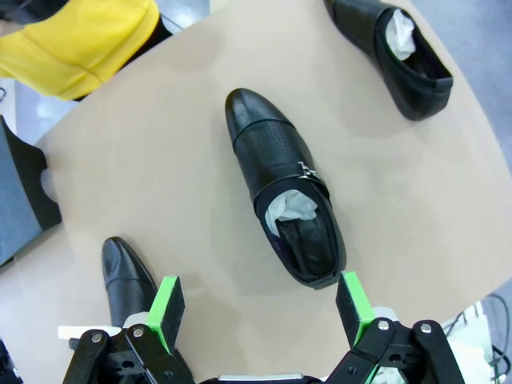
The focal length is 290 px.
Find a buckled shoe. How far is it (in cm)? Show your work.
Location: (276, 150)
Opposite edges: (251, 198), (319, 175)
Apparent size = sqrt((319 - 251)**2 + (198 - 175)**2) = 72 px
Physical size ~ 7.8 cm
Depth = focal length * physical size / apparent size = 290 * 7.8 / 72 = 31.4 cm
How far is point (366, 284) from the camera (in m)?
0.360
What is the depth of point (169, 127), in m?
0.425
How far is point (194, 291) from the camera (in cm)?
40.8
